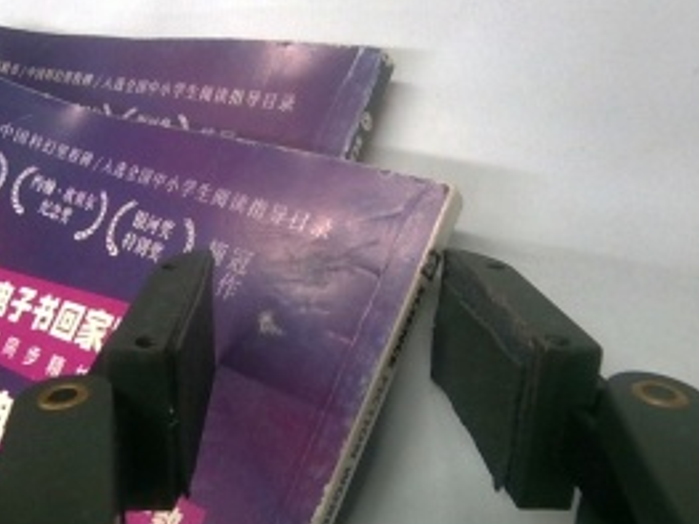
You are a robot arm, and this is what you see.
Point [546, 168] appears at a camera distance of 12 centimeters.
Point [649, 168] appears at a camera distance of 11 centimeters.
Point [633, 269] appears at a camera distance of 11 centimeters.
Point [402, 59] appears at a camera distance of 14 centimeters.
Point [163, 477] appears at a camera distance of 7 centimeters.
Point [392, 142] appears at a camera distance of 13 centimeters.
